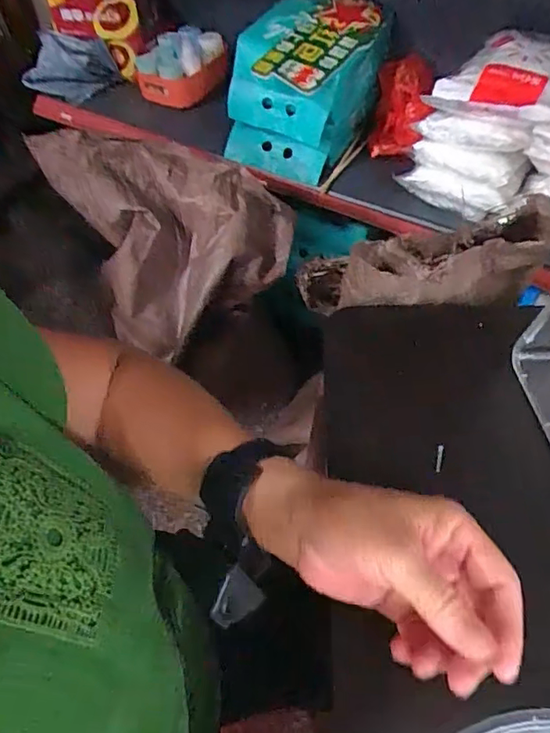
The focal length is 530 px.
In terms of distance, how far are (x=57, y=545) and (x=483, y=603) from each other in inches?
8.37

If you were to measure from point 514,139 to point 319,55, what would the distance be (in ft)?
1.166

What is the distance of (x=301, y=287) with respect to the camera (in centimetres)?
65.7

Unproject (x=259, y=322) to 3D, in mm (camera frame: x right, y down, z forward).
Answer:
(-30, -86, 1047)

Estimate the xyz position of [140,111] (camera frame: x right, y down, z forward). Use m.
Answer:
(-0.303, -0.574, 1.203)

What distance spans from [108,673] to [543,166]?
33.74 inches

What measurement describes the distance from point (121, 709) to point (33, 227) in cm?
182.7

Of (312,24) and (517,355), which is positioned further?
(312,24)

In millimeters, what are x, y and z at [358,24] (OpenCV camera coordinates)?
(144, -592, 925)

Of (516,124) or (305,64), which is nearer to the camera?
(516,124)

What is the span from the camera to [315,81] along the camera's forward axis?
86.9 centimetres

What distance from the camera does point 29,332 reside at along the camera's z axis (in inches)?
12.73

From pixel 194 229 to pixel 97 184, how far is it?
0.173 metres

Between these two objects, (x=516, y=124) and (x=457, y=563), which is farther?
(x=516, y=124)

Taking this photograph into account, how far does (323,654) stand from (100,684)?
0.330 metres

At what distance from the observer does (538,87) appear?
2.514ft

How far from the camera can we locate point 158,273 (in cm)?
97.0

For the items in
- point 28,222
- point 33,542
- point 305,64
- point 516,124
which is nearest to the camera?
point 33,542

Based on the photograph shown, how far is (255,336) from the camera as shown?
1.068m

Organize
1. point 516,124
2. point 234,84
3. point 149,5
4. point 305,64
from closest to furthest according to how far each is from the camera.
point 516,124
point 305,64
point 234,84
point 149,5

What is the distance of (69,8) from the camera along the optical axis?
45.61 inches

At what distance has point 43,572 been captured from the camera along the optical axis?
0.259m

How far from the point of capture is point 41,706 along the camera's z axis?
0.244 metres
